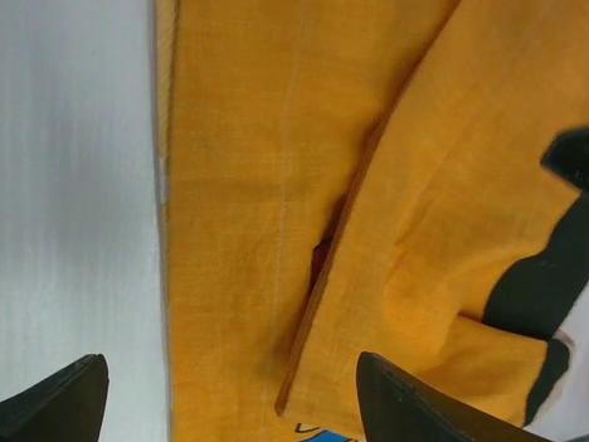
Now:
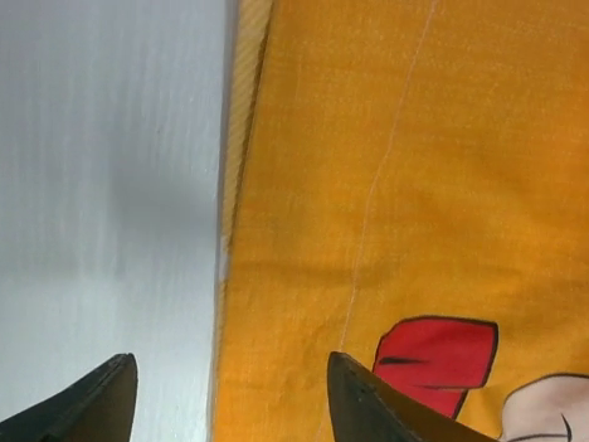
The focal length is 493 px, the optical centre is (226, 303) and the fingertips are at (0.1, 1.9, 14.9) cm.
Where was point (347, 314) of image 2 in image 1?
[280, 227]
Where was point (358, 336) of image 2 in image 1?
[292, 248]
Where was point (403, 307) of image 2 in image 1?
[327, 217]
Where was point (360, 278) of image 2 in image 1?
[287, 192]
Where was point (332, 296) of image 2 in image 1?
[265, 211]
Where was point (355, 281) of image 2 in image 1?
[283, 194]
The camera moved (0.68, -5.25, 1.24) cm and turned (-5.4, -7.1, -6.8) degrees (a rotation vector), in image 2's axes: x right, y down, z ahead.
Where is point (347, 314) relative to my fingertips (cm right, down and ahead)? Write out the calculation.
Match in image 1: (280, 227)
Lens distortion: small
Corrected for the turn = (280, 227) rotated by (5.4, 7.1, 6.8) degrees = (356, 187)
Parallax in y = 187 − 314 = -127 px
Pixels from centre = 187 − 303 = -116 px
Depth = (focal length × move down − pixels from centre × move ahead) ÷ parallax = (493 × (-5.25) − (-116) × 1.24) ÷ (-127) = (-2588.25 − (-143.84)) ÷ (-127) = -2444.41 ÷ (-127) = 19.2 cm
Right of the camera = (x − centre x) × depth ÷ focal length = (347 − 226) × 19.2 ÷ 493 = 4.7 cm
Down from the camera = (y − centre y) × depth ÷ focal length = (314 − 303) × 19.2 ÷ 493 = 0.4 cm
From the fingertips = (right, down, depth) − fingertips = (4.7, 0.4, 19.2) − (0.1, 1.9, 14.9) = (4.6, -1.5, 4.3) cm
Would closing now pinch that exact spot? no
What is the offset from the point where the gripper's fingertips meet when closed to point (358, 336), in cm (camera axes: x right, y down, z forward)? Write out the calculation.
Match in image 1: (292, 248)
Lens distortion: small
Corrected for the turn = (292, 248) rotated by (5.4, 7.1, 6.8) degrees = (366, 211)
Parallax in y = 211 − 336 = -125 px
Pixels from centre = 211 − 303 = -92 px
Depth = (focal length × move down − pixels from centre × move ahead) ÷ parallax = (493 × (-5.25) − (-92) × 1.24) ÷ (-125) = (-2588.25 − (-114.08)) ÷ (-125) = -2474.17 ÷ (-125) = 19.8 cm
Right of the camera = (x − centre x) × depth ÷ focal length = (358 − 226) × 19.8 ÷ 493 = 5.3 cm
Down from the camera = (y − centre y) × depth ÷ focal length = (336 − 303) × 19.8 ÷ 493 = 1.3 cm
From the fingertips = (right, down, depth) − fingertips = (5.3, 1.3, 19.8) − (0.1, 1.9, 14.9) = (5.2, -0.6, 4.9) cm
Would closing now pinch that exact spot? no
